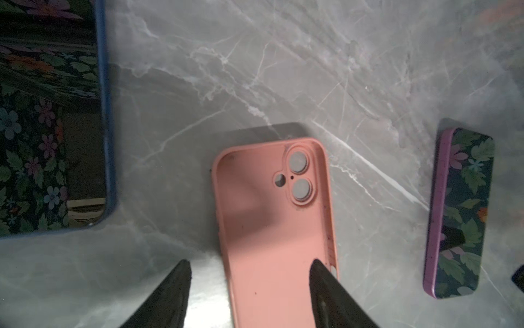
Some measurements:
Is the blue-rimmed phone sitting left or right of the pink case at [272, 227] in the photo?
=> left
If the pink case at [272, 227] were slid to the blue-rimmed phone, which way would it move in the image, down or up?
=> up
